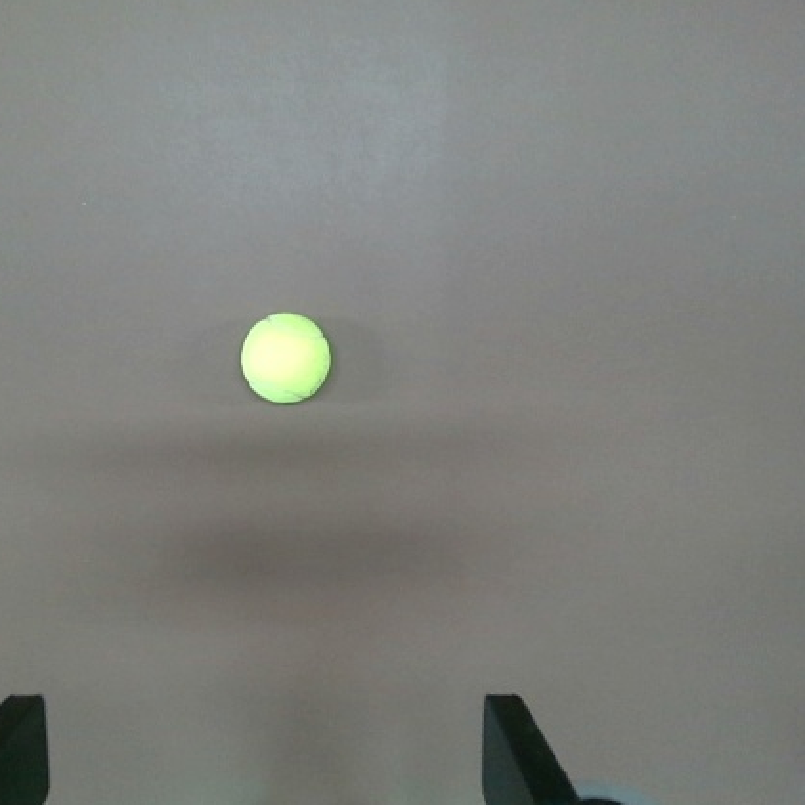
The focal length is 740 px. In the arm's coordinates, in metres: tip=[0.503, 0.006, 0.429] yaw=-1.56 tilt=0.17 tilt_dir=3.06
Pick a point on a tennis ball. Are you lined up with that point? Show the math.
Tennis ball: at (283, 362)
Going straight down, the gripper lands at: (307, 378)
Error right in the image ≈ -0.016 m
Error up in the image ≈ 0.012 m
Image right, in the arm's axes = (cos(yaw), sin(yaw)) = (cos(-1.56), sin(-1.56)) = (0.011, -1.000)
Image up, in the arm's axes = (-sin(yaw), cos(yaw)) = (1.000, 0.011)
Move = error right · image right + error up · image up = -0.016 · (0.011, -1.000) + 0.012 · (1.000, 0.011) = (0.012, 0.016) m
Goal = tip + move = (0.503, 0.006) + (0.012, 0.016) = (0.515, 0.022) m
Length of the move = √(0.012² + 0.016²) = 0.02000 m
Lined up (within 0.02 m)? 0.02000 ≥ 0.02, so no
